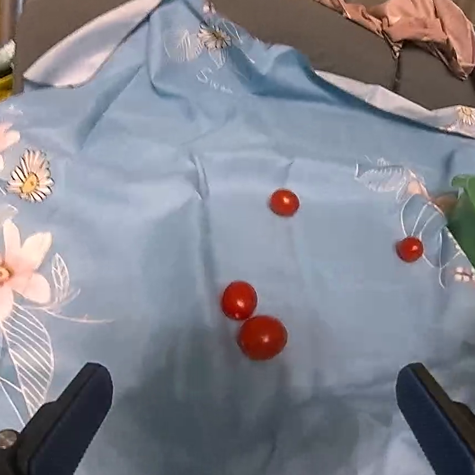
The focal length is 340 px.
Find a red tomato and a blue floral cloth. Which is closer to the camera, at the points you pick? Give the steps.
Red tomato: at (261, 336), depth ≈ 21.6 cm
Blue floral cloth: at (85, 220), depth ≈ 26.5 cm
Depths: 21.6 < 26.5
Closer to the camera: red tomato
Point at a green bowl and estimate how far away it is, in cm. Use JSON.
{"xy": [471, 220], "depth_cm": 31.3}
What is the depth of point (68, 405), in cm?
7.8
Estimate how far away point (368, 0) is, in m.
0.832
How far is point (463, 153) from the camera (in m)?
0.548
